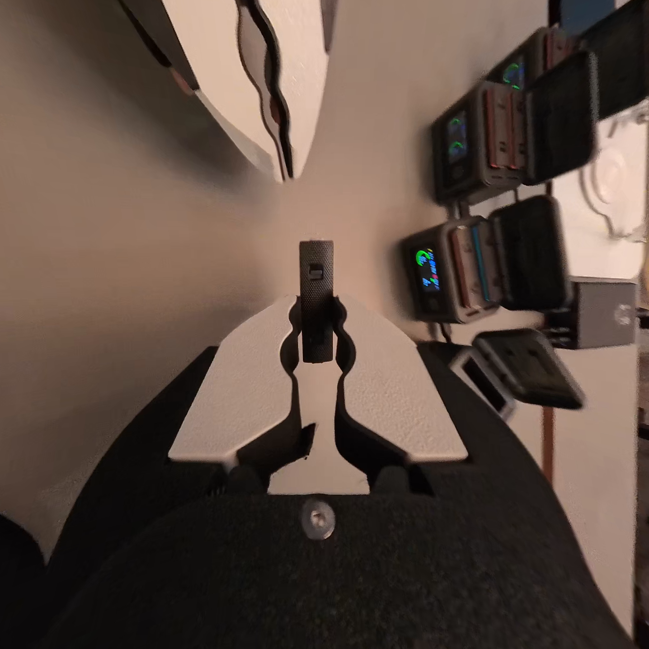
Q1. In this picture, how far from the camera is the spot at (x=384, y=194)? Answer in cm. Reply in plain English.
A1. From the viewpoint of this photo, the spot at (x=384, y=194) is 24.0 cm away.

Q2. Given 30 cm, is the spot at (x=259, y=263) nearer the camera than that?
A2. yes

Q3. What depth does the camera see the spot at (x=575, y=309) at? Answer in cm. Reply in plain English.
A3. Relative to the camera, the spot at (x=575, y=309) sits at a depth of 29.7 cm.

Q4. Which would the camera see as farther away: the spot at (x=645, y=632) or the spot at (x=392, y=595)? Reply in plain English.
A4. Ranking the spot at (x=645, y=632) and the spot at (x=392, y=595) by depth, the farther comes out as the spot at (x=645, y=632).

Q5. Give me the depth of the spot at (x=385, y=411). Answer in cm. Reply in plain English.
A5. The depth at the spot at (x=385, y=411) is 7.4 cm.

